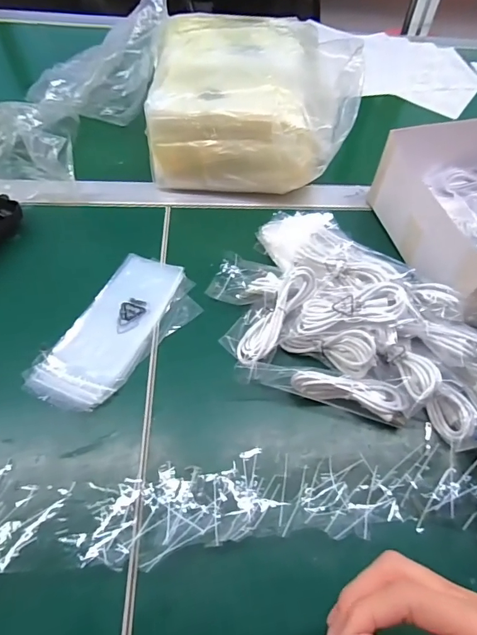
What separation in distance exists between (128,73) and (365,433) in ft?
1.594

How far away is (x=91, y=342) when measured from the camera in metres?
0.413

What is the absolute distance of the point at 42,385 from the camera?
0.378m

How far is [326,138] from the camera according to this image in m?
0.449

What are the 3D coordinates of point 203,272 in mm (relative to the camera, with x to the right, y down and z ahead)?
(-36, -47, 455)

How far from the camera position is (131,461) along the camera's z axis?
350mm

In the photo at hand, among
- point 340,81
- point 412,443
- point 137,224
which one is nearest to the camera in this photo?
point 412,443

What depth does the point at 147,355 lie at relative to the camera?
0.402 metres

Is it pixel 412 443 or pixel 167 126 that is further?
pixel 167 126

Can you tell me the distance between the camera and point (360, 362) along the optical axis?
35.6cm

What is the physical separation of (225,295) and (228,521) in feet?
0.688

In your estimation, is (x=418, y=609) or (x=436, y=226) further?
(x=436, y=226)

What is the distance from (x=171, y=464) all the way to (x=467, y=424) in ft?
0.812

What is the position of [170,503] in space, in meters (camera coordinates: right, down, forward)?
(-0.051, 0.144, 0.331)

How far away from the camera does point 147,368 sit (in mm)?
396

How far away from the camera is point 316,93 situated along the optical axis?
47.4cm

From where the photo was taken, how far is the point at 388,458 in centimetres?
34.8

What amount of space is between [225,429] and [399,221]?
0.290 m

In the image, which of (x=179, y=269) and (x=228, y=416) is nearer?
(x=228, y=416)

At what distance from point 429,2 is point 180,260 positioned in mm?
716

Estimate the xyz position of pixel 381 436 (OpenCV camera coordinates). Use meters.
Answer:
(0.126, 0.104, 0.361)

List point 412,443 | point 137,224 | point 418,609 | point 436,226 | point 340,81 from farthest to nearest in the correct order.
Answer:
point 137,224 → point 340,81 → point 436,226 → point 412,443 → point 418,609
